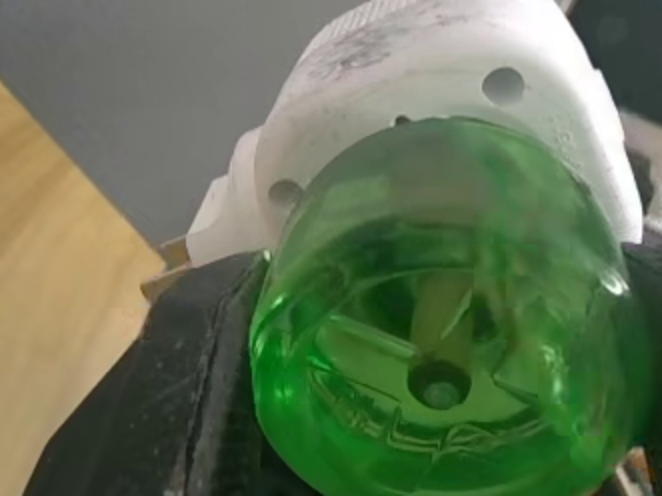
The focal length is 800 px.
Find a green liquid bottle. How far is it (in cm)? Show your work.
Pixel: (451, 351)
Edges: (252, 339), (637, 310)
Apparent size = √((637 - 252)² + (339 - 310)²) = 386 px
Physical size ≈ 4.0 cm
Distance from the camera = focal length · physical size / apparent size = 800 · 4.0 / 386 = 8.3 cm
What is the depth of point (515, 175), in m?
0.090
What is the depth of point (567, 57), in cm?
11.0
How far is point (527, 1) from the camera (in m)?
0.117
